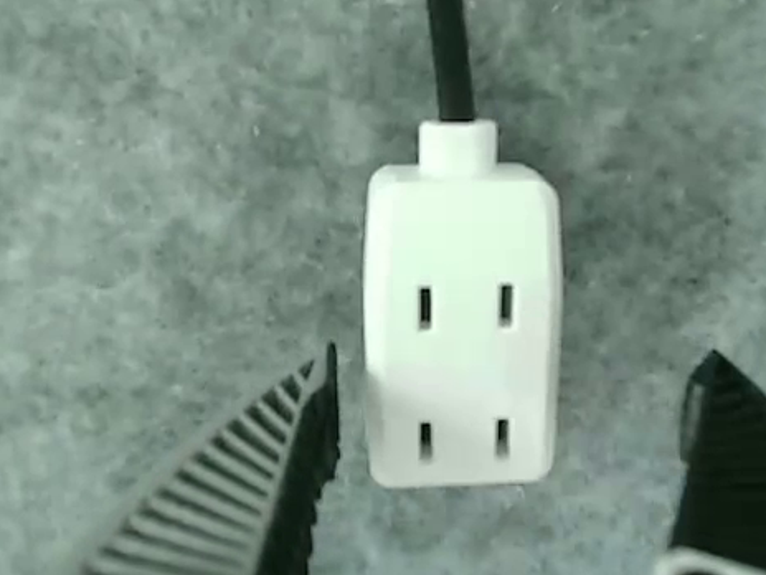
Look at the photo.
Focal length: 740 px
(1) Find the true width of the white adapter at x=461, y=227. [centimetres] A rough figure will do. Just the number.
Solution: 3
(2) Whats the length of the white adapter at x=461, y=227
[centimetres] A rough figure will do. Just the number.
Solution: 6
